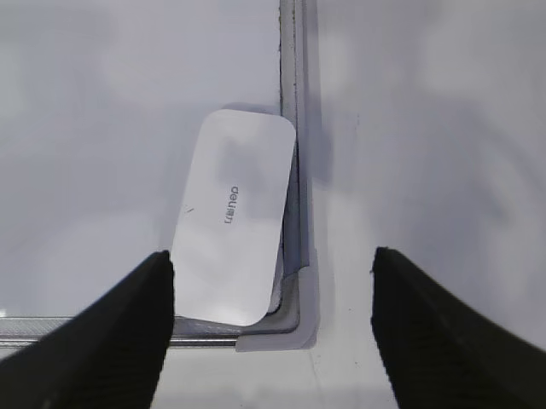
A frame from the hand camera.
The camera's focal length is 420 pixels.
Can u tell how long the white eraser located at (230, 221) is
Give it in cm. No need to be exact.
13

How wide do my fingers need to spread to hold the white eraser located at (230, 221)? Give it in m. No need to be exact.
0.06

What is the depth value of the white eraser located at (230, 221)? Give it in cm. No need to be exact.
24

